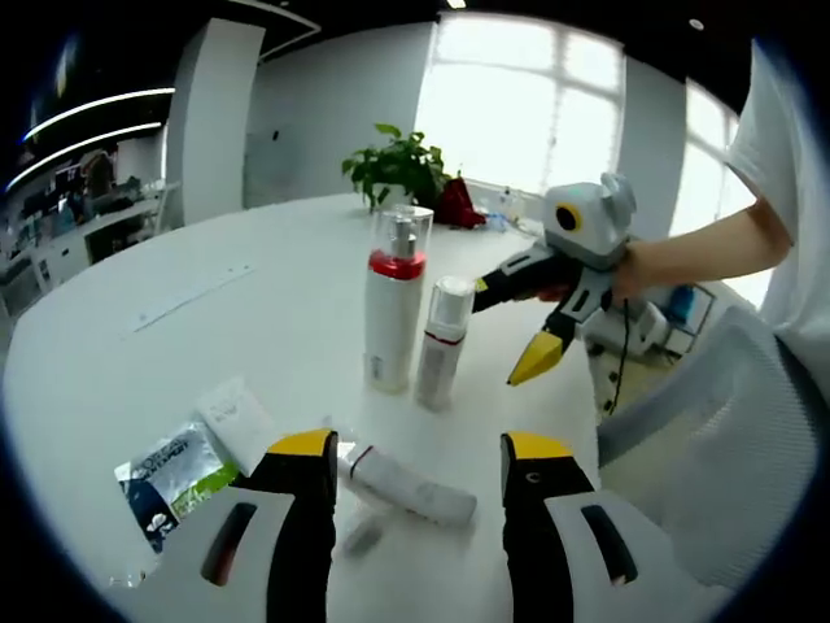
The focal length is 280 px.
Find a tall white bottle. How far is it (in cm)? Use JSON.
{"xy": [402, 227], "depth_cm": 18.7}
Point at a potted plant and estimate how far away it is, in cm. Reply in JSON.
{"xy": [405, 165], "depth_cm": 81.0}
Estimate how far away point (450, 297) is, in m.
0.188
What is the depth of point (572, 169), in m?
1.839
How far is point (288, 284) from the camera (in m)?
0.415
